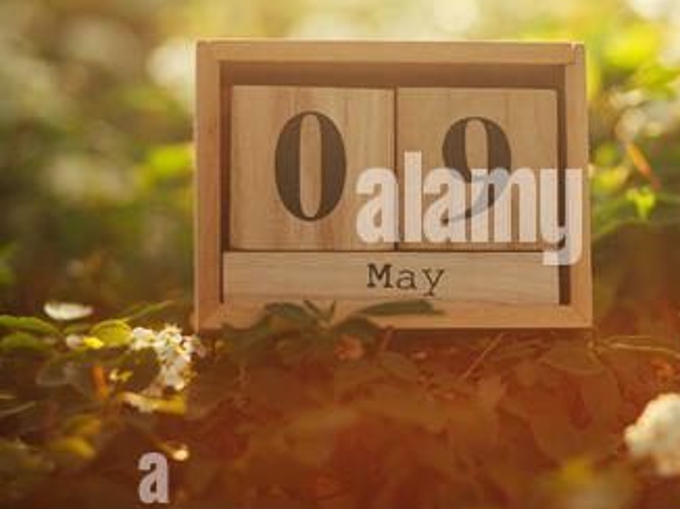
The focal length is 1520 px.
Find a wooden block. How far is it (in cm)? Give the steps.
Pixel: (391, 278)
Edges: (224, 274), (557, 278)
Size in the image = sqrt((557 - 224)^2 + (278 - 274)^2) = 333 px
Actual size: about 13.1 cm
Depth = focal length * actual size / size in the image = 1520 * 13.1 / 333 = 59.8 cm
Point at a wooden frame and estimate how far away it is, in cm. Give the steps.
Pixel: (382, 74)
Edges: (199, 144), (587, 161)
Size in the image = sqrt((587 - 199)^2 + (161 - 144)^2) = 388 px
Actual size: about 15.4 cm
Depth = focal length * actual size / size in the image = 1520 * 15.4 / 388 = 60.3 cm
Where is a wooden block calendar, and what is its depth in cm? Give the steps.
Pixel: (393, 182)
Edges: (197, 170), (585, 190)
Size in the image = sqrt((585 - 197)^2 + (190 - 170)^2) = 389 px
Actual size: about 15.4 cm
Depth = focal length * actual size / size in the image = 1520 * 15.4 / 389 = 60.2 cm
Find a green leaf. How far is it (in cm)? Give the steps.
Pixel: (399, 307)
Edges: (359, 311), (432, 307)
Size in the image = sqrt((432 - 359)^2 + (311 - 307)^2) = 73 px
Actual size: about 2.7 cm
Depth = focal length * actual size / size in the image = 1520 * 2.7 / 73 = 56.2 cm
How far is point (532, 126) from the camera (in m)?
0.606
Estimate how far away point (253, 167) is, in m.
0.601
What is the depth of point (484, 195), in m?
0.603
